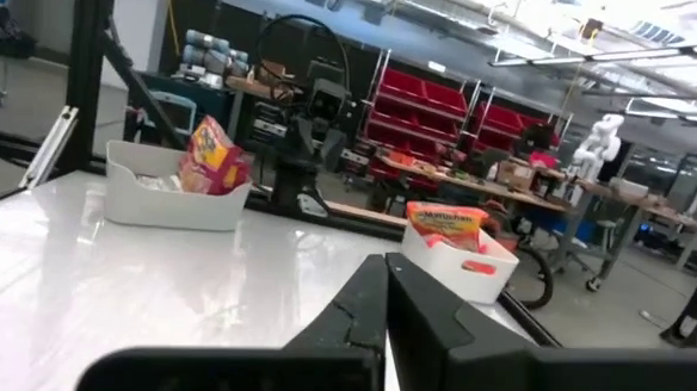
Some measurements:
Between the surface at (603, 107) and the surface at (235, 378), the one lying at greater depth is the surface at (603, 107).
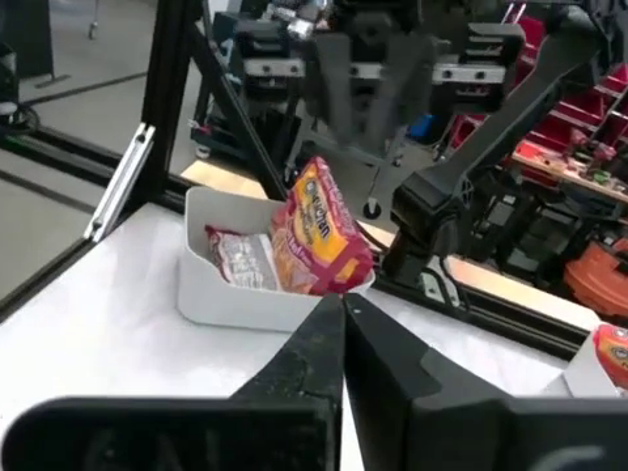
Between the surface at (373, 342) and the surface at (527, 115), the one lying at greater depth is the surface at (527, 115).
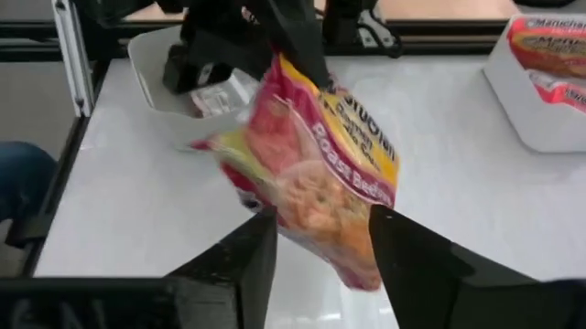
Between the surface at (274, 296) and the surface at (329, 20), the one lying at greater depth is the surface at (329, 20).
